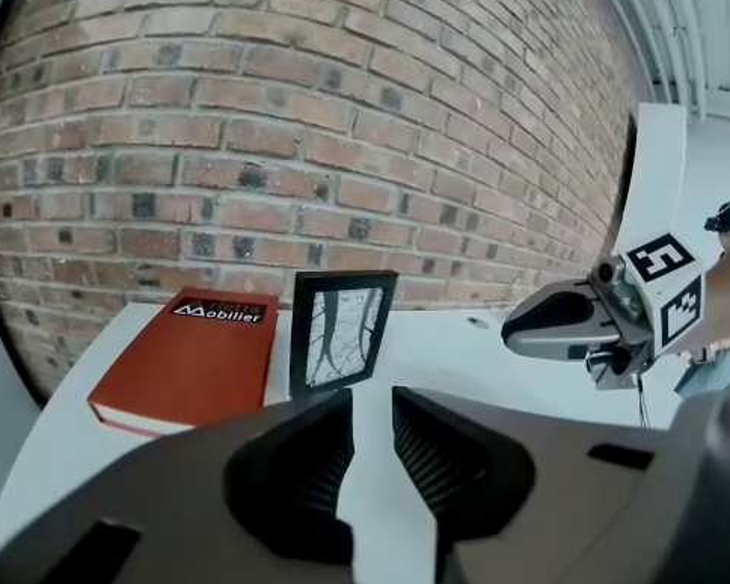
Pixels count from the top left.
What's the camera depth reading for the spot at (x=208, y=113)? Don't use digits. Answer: Twenty-four centimetres.
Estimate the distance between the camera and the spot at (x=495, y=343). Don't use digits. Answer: Forty-seven centimetres.
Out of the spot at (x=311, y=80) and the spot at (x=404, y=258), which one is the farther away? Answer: The spot at (x=404, y=258).
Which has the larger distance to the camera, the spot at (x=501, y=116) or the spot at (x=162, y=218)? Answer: The spot at (x=501, y=116).
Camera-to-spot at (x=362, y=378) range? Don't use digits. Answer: Thirty centimetres.
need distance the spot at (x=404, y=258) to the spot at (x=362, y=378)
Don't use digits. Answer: Twenty-six centimetres.
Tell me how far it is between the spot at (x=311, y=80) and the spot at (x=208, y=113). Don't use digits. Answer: Sixteen centimetres.
